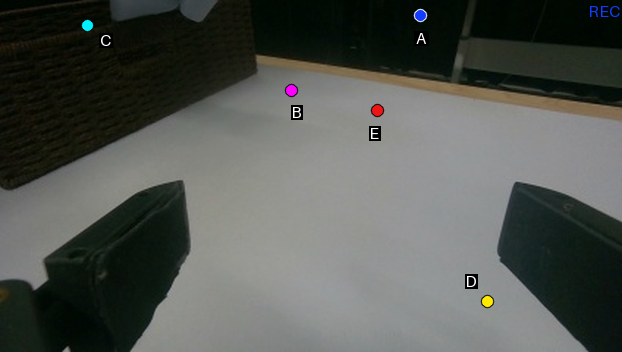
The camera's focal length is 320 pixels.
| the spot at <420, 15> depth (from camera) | 172.3 cm. |
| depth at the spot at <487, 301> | 19.6 cm. |
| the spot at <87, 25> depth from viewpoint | 32.4 cm. |
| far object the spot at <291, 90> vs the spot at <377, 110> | The spot at <291, 90>. |
